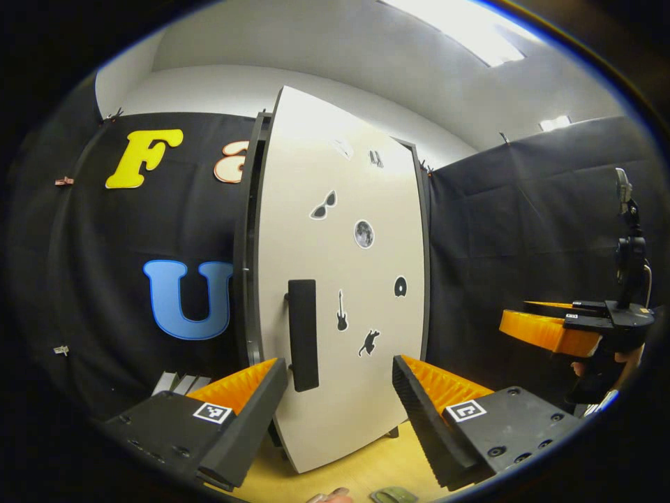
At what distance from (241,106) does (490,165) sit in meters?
1.465

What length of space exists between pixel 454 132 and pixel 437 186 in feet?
5.209

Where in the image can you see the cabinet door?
(339,279)

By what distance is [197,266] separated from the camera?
0.676 metres

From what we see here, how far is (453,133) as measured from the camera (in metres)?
2.083

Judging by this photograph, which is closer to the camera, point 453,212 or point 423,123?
point 453,212

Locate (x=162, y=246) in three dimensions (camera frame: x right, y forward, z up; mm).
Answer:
(-609, 617, 20)

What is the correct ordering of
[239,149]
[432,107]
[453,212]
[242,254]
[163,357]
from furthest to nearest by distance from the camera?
[432,107]
[453,212]
[239,149]
[163,357]
[242,254]

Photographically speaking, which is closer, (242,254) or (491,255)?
(242,254)

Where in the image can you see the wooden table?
[374, 468]

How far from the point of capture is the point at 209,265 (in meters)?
0.698

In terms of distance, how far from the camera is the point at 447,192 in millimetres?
1237

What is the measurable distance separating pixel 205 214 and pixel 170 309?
413 mm

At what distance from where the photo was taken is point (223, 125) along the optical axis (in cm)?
76.4

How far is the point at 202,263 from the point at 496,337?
1.371 m

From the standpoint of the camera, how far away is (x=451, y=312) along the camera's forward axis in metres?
1.086

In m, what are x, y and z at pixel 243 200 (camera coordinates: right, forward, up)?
(-0.159, 0.355, 0.100)

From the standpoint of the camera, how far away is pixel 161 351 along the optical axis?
0.547 m

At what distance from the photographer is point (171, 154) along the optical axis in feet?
2.113
